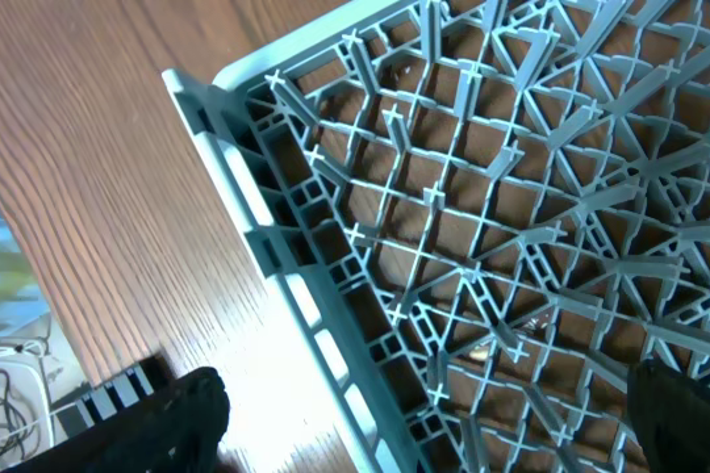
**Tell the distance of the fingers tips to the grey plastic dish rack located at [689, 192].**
~12.3 inches

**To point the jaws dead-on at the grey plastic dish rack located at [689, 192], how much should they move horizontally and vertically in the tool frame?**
right: 8.1 inches and down: 1.5 inches

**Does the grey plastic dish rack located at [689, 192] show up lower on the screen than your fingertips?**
no

